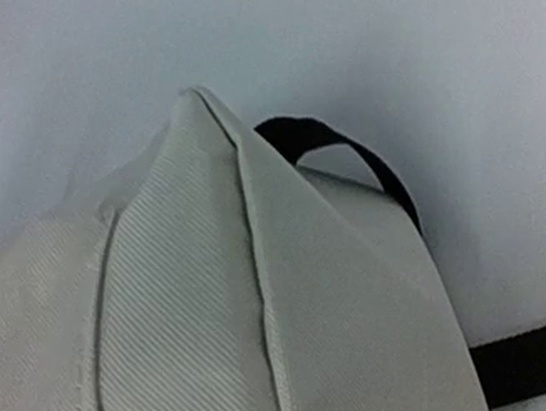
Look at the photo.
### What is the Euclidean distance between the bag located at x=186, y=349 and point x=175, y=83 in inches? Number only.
10.5

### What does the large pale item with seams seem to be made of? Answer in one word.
Fabric

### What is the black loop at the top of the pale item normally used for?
It is normally used for carrying the item or hanging it up.

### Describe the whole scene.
A pale, ribbed item that looks like a bag fills the lower part of the view, with raised seams running up to a pointed top. A black loop sticks out near the top, and part of a black strap shows at the right edge. The background is a plain, pale surface.

